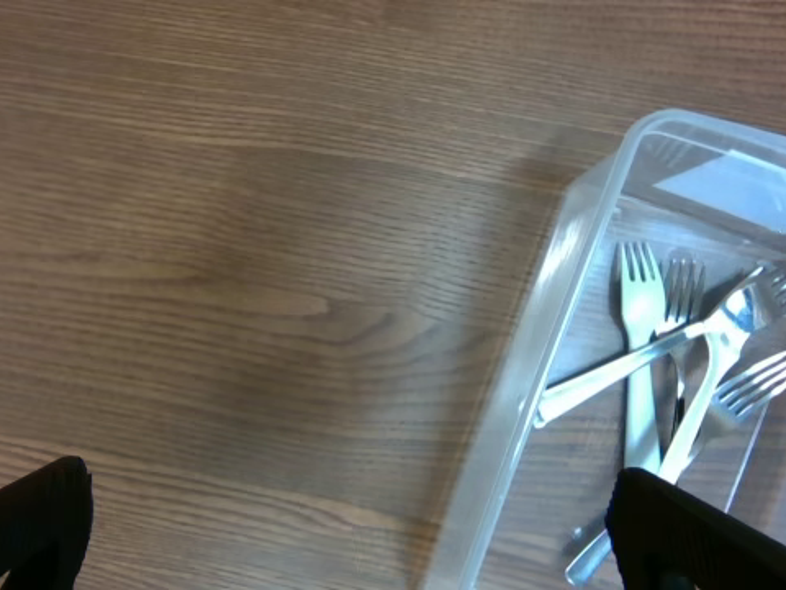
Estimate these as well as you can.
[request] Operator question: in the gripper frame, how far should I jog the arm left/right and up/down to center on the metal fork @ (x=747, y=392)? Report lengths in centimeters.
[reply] It's 24.1 centimeters right and 12.3 centimeters down.
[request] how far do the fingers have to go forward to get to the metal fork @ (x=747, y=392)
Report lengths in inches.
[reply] 7.7 inches ahead.
